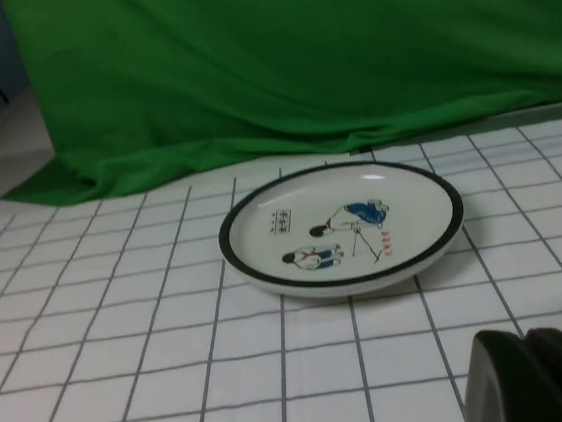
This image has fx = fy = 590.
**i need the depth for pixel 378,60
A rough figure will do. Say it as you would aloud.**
Six hundred seventeen millimetres

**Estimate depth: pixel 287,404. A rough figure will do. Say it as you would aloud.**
Three hundred thirty-one millimetres

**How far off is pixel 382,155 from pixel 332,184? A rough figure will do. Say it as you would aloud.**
Eighty-nine millimetres

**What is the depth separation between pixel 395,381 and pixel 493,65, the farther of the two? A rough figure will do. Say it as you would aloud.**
Two hundred eighty-two millimetres

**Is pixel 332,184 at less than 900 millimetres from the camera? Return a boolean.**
True

